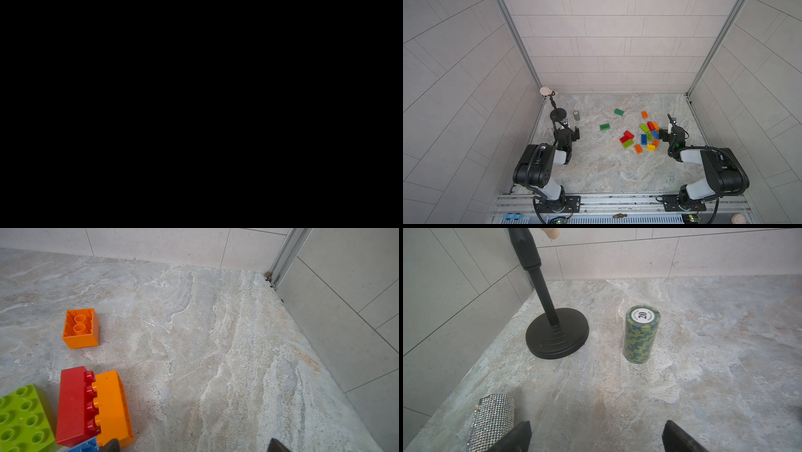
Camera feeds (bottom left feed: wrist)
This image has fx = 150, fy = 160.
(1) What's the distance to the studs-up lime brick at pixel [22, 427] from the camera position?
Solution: 0.123 metres
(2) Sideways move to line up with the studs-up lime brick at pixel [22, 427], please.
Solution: 0.140 metres to the left
